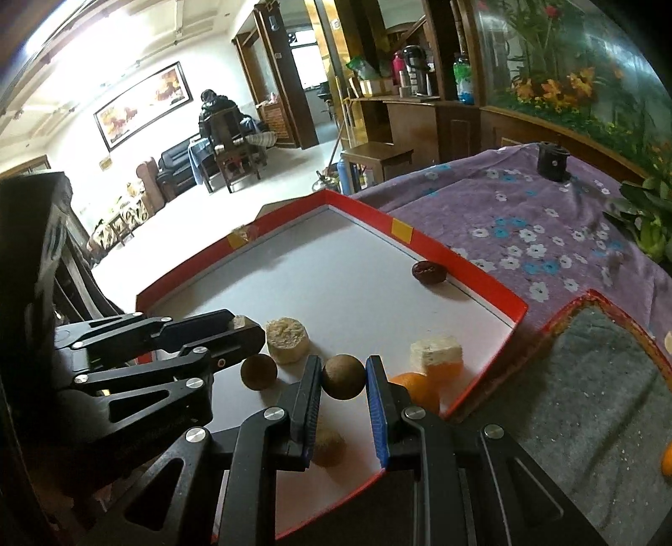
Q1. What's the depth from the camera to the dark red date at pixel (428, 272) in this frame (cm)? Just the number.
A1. 20.0

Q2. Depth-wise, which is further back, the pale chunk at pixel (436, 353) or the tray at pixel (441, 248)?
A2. tray

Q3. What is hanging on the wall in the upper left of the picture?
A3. It is a framed picture with a dark frame.

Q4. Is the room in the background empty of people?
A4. No, someone in dark clothes is sitting on a chair back there.

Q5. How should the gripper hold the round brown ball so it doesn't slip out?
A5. Gently, centred between the fingertips.

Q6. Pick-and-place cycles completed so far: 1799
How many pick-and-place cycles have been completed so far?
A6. So far, 1799 pick-and-place cycles have been completed.

